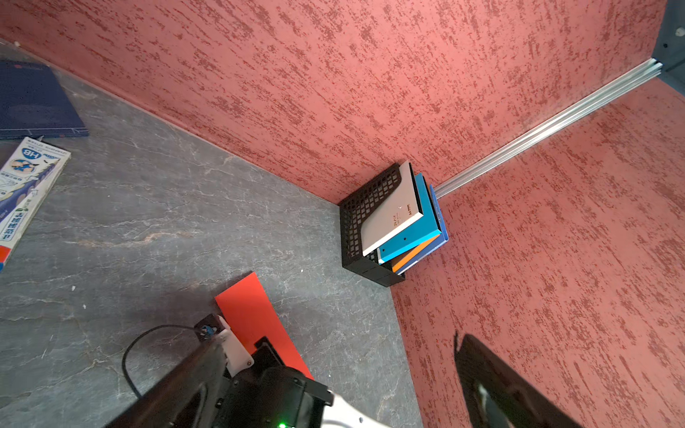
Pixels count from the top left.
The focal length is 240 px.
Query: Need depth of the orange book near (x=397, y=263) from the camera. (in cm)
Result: 84.6 cm
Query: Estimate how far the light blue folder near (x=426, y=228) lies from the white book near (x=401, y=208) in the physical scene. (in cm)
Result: 9.8 cm
